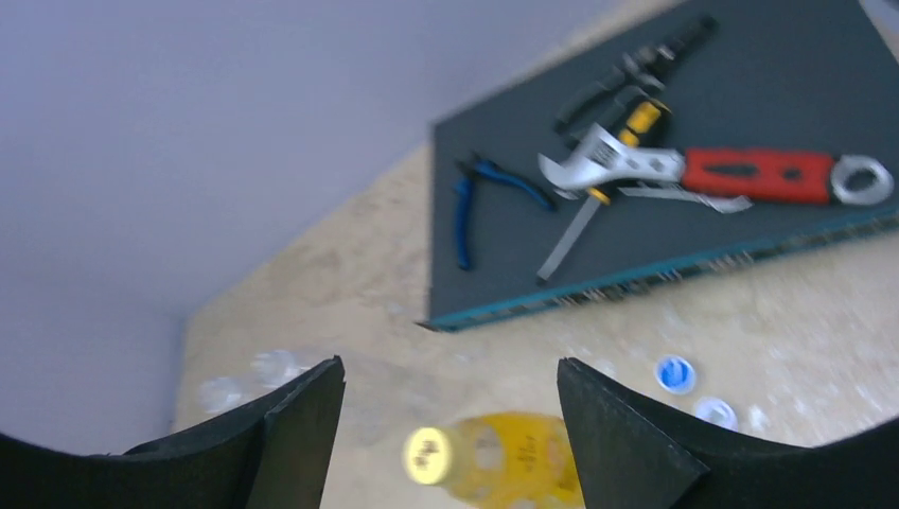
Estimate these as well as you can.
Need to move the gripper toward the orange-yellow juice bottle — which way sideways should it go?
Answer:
Right.
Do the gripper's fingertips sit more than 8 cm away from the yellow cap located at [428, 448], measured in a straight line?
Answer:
Yes.
